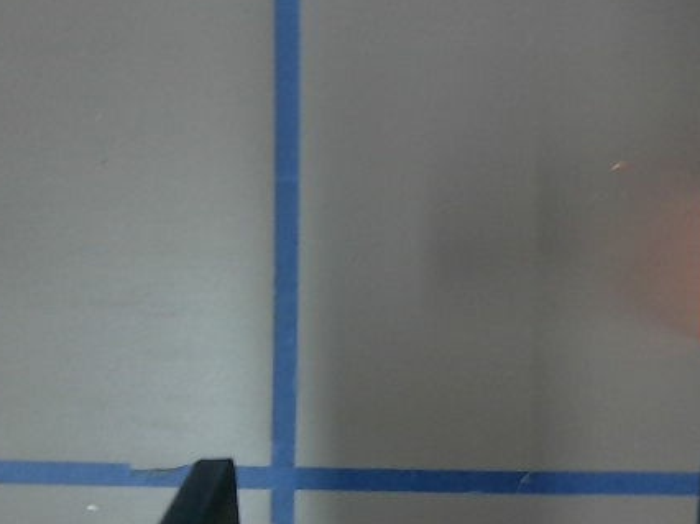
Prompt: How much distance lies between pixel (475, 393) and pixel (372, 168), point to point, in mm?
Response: 99

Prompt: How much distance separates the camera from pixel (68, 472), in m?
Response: 0.326

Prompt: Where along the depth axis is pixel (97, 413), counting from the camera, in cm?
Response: 32.2

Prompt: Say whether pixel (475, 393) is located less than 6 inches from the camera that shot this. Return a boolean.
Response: False

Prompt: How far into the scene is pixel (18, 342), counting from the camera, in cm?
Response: 32.2

